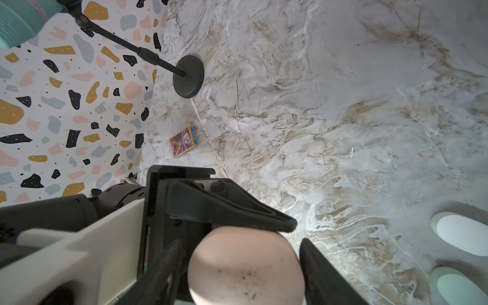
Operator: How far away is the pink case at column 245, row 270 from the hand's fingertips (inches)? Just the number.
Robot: 0.7
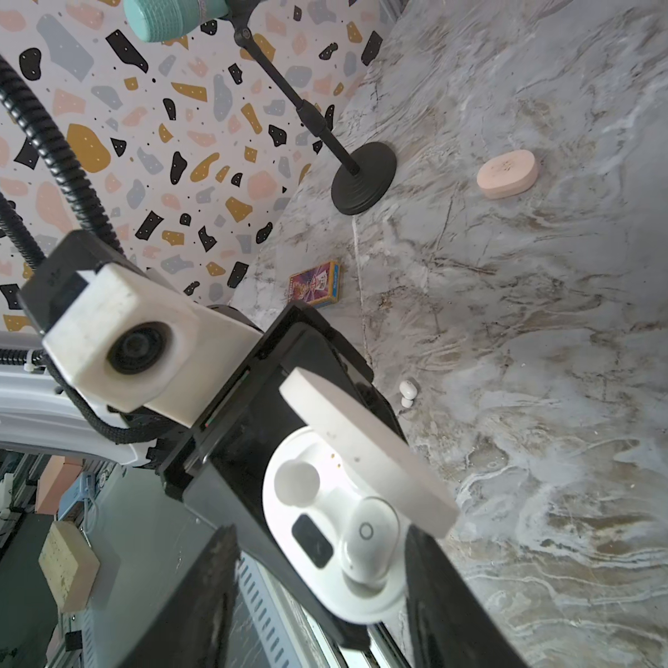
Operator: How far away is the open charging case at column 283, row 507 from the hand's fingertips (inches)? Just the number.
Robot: 1.3
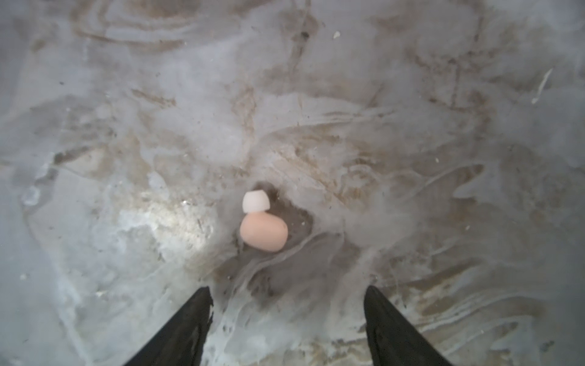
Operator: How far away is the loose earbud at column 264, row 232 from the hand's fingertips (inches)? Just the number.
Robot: 1.2
